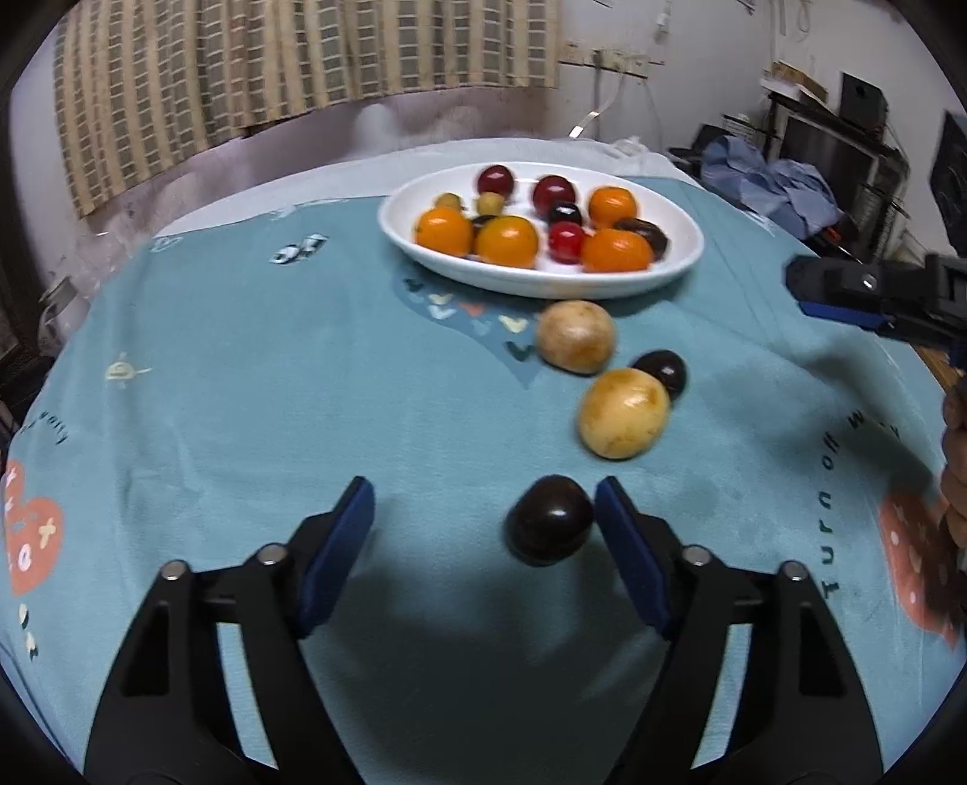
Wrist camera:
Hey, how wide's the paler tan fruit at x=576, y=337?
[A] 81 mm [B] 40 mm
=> B
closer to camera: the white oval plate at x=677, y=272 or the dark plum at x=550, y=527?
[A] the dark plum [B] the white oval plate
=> A
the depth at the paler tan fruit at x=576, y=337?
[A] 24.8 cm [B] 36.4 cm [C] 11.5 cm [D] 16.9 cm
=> D
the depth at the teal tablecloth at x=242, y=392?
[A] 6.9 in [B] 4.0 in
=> A
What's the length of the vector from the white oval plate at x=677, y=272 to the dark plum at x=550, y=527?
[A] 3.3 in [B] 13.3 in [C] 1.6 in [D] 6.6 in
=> D
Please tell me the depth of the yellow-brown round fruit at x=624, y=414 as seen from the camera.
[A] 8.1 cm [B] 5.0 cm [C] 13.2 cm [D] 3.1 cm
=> C
